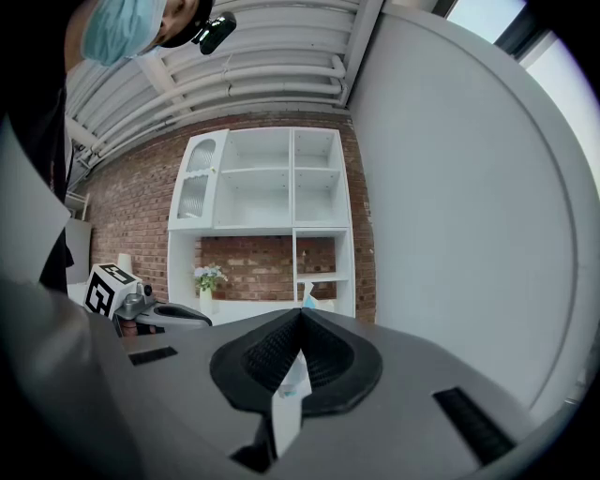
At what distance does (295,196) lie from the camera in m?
0.976

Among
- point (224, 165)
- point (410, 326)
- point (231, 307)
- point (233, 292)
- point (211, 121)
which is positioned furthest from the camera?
point (211, 121)

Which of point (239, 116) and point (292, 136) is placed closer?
point (292, 136)

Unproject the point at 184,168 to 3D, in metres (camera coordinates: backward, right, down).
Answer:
(-0.687, -0.742, -0.449)

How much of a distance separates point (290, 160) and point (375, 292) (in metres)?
1.104

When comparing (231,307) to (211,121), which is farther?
(211,121)

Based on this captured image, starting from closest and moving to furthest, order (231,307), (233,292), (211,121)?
1. (231,307)
2. (233,292)
3. (211,121)

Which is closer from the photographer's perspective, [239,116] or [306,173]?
[306,173]

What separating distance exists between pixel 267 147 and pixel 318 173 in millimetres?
490

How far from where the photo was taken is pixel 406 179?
2.156 feet

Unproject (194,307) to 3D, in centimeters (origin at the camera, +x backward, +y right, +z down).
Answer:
(-79.4, -74.7, 47.4)

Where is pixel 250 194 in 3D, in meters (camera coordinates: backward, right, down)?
(-0.960, -0.366, -0.322)

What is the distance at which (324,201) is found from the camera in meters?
0.983

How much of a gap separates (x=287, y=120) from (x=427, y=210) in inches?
56.25

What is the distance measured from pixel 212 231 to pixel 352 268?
77.8cm

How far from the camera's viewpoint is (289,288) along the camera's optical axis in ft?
3.143

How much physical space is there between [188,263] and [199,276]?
186 millimetres

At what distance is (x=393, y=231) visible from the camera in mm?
812

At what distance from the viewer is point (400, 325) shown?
0.681 m

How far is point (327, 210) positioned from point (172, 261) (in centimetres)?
104.4

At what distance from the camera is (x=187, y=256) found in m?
0.796

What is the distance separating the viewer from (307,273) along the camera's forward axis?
0.972 metres

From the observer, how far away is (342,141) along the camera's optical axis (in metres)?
1.162
